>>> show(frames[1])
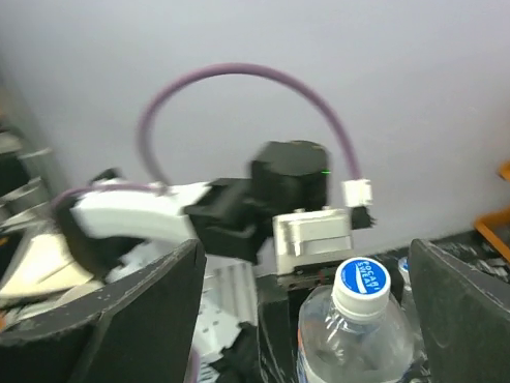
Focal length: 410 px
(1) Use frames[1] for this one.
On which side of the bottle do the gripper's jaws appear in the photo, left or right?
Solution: left
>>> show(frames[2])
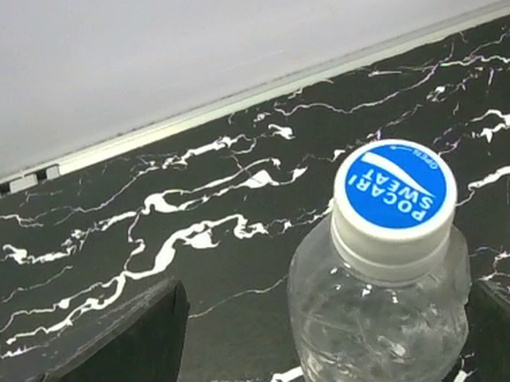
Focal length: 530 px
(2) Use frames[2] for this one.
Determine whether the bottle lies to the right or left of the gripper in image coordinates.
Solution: right
